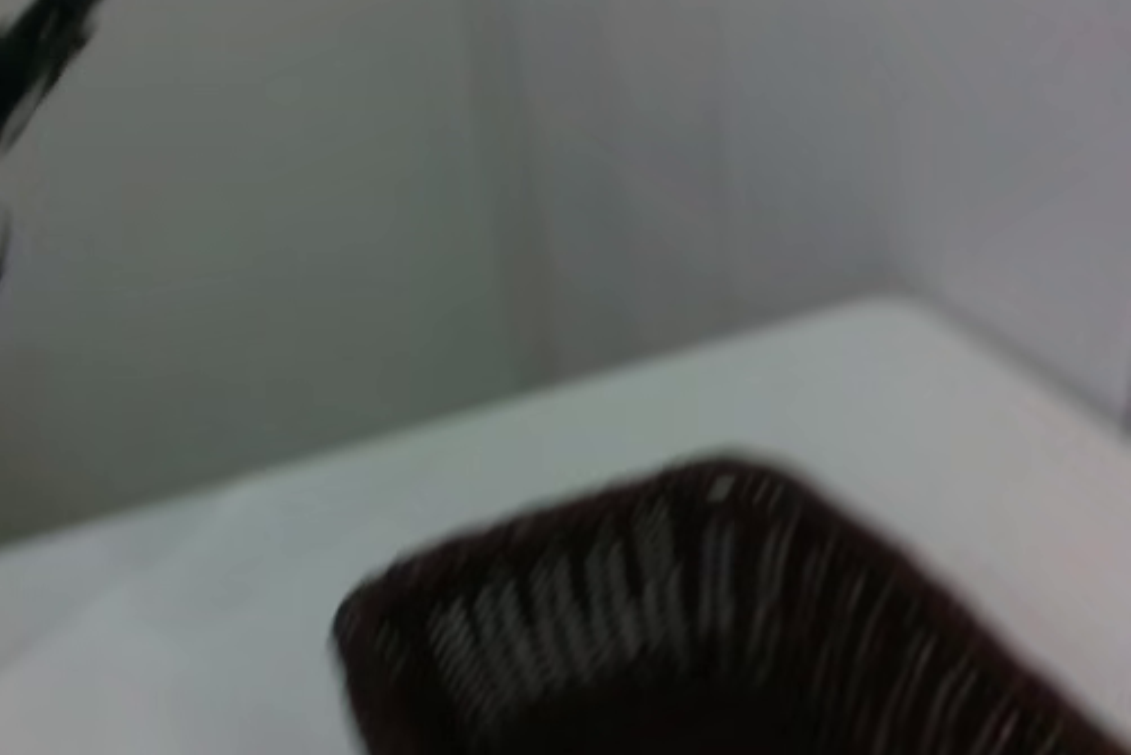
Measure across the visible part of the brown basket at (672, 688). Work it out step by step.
Physical size: about 22.3 cm
Edges: (348, 681), (1039, 681)
Size in pixels = 1039 - 348 = 691 px
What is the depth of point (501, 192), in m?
1.155
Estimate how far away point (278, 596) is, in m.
0.636
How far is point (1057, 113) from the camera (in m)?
0.644
